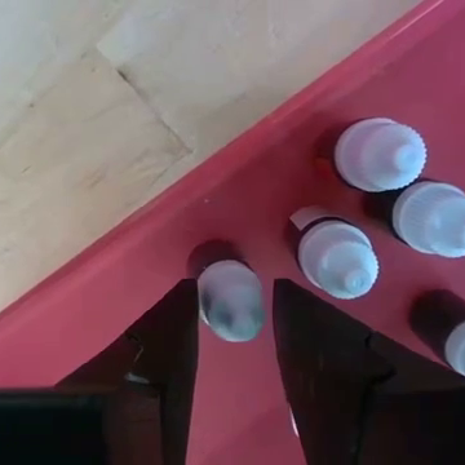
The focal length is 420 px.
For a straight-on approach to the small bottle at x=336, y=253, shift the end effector 0.020 m right and 0.017 m up.
